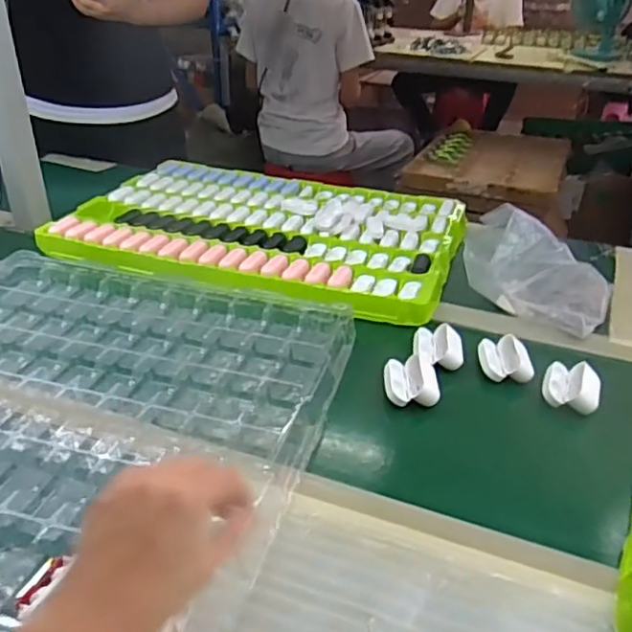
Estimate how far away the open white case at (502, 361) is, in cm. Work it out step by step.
Endpoints: (477, 358), (530, 359)
Physical size ≈ 5.8 cm
Size in the image = √((530 - 477)² + (359 - 358)²) = 53 px
Focal length ≈ 610 px
Depth = focal length × physical size / size in the image = 610 × 5.8 / 53 = 66.8 cm
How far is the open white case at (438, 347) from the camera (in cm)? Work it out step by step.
Endpoints: (412, 347), (463, 347)
Physical size ≈ 5.8 cm
Size in the image = 463 - 412 = 51 px
Depth = focal length × physical size / size in the image = 610 × 5.8 / 51 = 69.4 cm
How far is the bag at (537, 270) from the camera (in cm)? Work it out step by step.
Endpoints: (468, 227), (602, 324)
Physical size ≈ 20.3 cm
Size in the image = √((602 - 468)² + (324 - 227)²) = 165 px
Depth = focal length × physical size / size in the image = 610 × 20.3 / 165 = 75.0 cm
